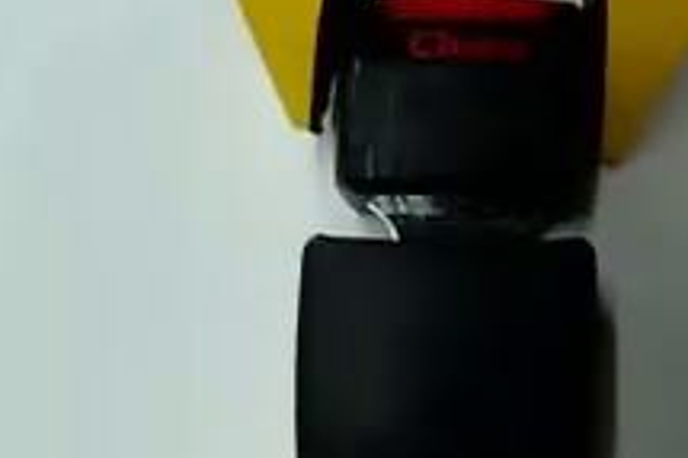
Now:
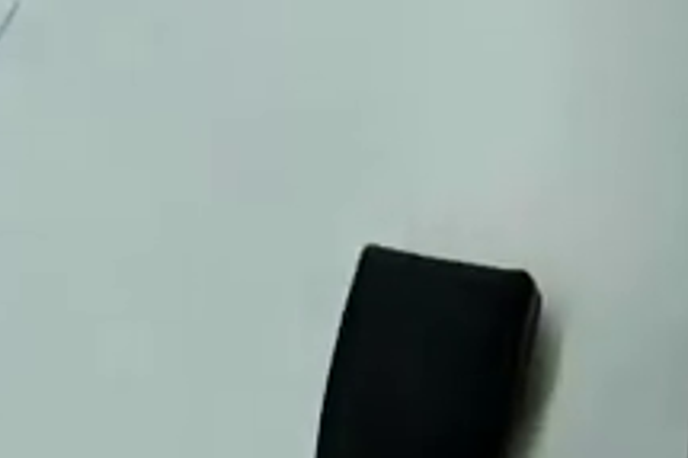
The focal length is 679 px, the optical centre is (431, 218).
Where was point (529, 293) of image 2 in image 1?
[590, 262]
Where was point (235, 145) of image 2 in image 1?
[74, 118]
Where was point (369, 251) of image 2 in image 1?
[316, 244]
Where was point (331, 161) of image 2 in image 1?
[217, 119]
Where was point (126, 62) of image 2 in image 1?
out of view
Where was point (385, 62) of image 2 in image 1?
out of view
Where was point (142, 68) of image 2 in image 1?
out of view
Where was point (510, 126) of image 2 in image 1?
hidden
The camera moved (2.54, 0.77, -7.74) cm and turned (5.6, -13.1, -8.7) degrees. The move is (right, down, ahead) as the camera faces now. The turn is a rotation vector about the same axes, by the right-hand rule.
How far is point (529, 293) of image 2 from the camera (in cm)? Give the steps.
In image 1: (590, 262)
Lens distortion: small
With the camera's turn undone = (590, 262) rotated by (-5.6, 13.1, 8.7) degrees = (754, 375)
Shift in x = 754 − 529 = 225 px
Pixels from centre = 754 − 431 = 323 px
Depth = (focal length × move right − pixels from centre × move ahead) ÷ shift = (679 × 2.54 − 323 × (-7.74)) ÷ 225 = (1724.66 − (-2500.02)) ÷ 225 = 4224.68 ÷ 225 = 18.8 cm
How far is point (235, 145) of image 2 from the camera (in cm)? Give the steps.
In image 1: (74, 118)
Lens distortion: too large to triangulate
Depth ≈ 26.6 cm
